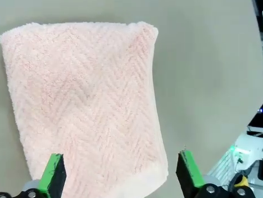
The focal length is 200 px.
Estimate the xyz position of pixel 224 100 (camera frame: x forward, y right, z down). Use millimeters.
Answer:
(560, 273, 3)

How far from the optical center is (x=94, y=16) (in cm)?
28.5

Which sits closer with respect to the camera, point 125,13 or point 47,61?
point 47,61

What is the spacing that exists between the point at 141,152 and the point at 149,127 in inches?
1.42

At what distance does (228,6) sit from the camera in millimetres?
604

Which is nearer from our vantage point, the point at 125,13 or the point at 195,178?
the point at 195,178

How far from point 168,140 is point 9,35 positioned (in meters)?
0.335

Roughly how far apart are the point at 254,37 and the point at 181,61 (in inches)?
25.26

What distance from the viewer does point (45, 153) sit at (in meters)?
0.193

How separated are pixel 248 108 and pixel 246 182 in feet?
1.711

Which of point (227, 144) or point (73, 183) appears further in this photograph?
point (227, 144)

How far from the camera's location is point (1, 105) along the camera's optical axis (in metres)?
0.209

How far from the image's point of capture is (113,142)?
24.7cm

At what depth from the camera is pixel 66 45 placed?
0.668ft

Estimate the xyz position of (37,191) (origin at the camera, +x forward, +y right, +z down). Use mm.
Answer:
(97, -52, 52)

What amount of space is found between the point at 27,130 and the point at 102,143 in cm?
8.9

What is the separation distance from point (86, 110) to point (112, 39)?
89 mm

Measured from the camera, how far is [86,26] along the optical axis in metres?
0.218

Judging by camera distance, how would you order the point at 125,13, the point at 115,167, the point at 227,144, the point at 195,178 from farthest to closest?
1. the point at 227,144
2. the point at 125,13
3. the point at 115,167
4. the point at 195,178

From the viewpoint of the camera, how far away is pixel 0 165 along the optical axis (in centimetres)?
20.8

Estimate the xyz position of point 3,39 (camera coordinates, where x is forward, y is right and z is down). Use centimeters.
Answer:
(17.4, -13.0, -6.1)

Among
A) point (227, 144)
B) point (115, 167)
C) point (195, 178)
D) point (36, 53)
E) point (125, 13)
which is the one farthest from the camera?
point (227, 144)

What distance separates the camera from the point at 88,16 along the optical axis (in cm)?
27.8
